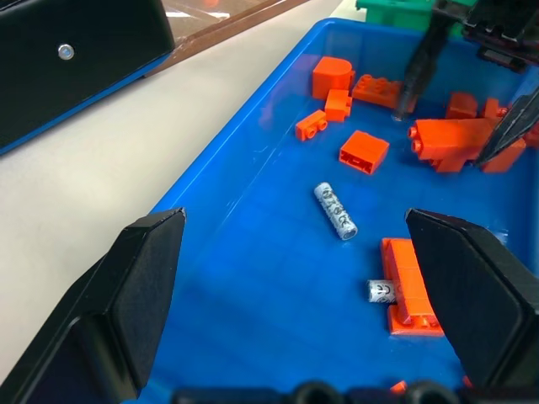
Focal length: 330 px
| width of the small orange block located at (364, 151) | 3.1 centimeters |
